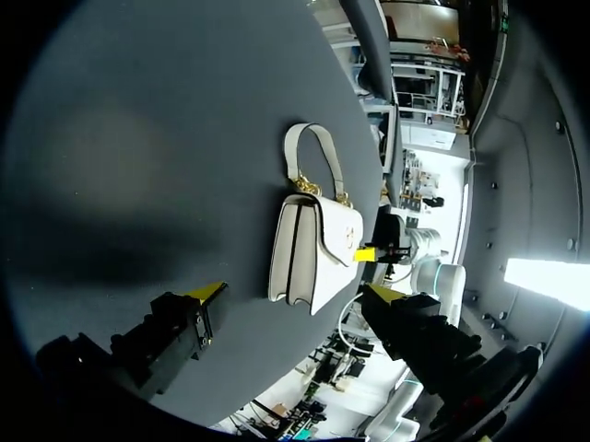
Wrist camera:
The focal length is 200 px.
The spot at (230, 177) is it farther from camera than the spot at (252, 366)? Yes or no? no
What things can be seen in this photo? A white handbag with gold-coloured hardware, a dark grey tabletop, black gripper fingers with yellow tips, white robot arms, a bright ceiling light and cluttered shelves in the background.
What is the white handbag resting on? A dark grey table.
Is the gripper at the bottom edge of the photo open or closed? It is open.
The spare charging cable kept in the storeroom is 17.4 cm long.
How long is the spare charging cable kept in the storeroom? 17.4 cm
